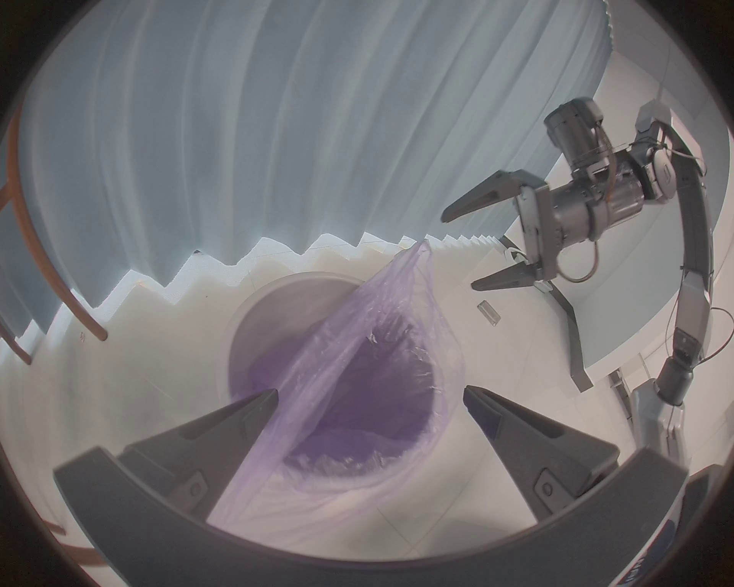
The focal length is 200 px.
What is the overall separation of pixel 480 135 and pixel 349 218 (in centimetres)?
61.0

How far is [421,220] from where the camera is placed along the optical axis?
0.837 m

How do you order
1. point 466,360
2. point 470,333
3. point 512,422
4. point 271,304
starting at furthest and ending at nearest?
point 470,333 > point 466,360 > point 271,304 > point 512,422

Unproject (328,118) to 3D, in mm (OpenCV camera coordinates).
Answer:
(-79, -354, 312)

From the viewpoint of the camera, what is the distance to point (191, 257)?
17.16 inches

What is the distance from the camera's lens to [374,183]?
0.540 meters

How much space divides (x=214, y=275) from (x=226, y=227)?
0.160 meters

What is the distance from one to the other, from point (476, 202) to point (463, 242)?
1297mm

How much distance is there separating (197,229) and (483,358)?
917mm

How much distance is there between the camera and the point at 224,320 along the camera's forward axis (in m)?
0.381

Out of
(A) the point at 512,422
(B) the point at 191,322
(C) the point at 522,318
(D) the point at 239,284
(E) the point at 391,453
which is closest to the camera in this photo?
(A) the point at 512,422

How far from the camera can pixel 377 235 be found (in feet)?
2.579

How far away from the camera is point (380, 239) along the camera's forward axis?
0.846 meters

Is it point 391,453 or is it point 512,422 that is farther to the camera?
point 391,453

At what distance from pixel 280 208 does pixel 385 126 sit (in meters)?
0.357

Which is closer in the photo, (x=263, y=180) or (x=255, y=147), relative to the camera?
(x=255, y=147)

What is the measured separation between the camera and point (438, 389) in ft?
0.622

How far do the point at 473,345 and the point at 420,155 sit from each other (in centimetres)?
66.8

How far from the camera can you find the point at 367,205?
0.591 m

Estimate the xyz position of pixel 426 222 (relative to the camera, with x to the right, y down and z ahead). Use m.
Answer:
(0.271, -0.322, 0.851)

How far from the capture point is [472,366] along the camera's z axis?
556 millimetres

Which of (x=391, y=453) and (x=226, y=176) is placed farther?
(x=226, y=176)

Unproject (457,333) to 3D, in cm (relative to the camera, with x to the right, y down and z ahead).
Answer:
(30.8, 13.6, 63.3)
